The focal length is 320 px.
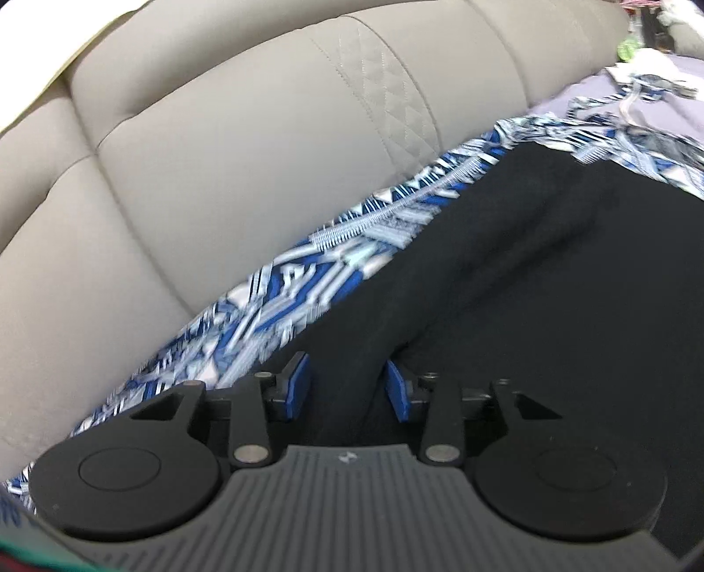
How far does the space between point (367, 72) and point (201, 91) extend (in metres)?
0.20

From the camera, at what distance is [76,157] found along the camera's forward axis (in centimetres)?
28.6

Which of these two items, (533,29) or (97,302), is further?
(533,29)

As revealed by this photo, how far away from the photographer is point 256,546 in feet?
0.11

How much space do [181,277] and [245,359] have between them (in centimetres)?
16.8

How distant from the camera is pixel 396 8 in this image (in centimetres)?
35.2

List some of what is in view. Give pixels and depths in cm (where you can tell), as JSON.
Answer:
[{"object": "quilted panel", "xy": [383, 88], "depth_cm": 35.0}, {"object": "black pants", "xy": [549, 273]}]

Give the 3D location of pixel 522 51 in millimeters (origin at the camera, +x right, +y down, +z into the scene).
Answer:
(325, -425, 437)

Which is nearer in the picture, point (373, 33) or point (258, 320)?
point (258, 320)

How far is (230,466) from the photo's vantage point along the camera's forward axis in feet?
0.18

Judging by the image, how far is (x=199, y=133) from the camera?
1.017 feet

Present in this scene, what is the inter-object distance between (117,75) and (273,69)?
0.20m

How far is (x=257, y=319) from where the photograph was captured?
0.28m

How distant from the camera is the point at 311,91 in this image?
0.33 meters

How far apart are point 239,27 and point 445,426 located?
44.4 cm

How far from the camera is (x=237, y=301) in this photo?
326 millimetres

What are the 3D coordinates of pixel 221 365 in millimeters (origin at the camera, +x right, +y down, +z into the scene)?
(-99, 67, 241)

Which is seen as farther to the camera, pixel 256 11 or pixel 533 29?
pixel 533 29
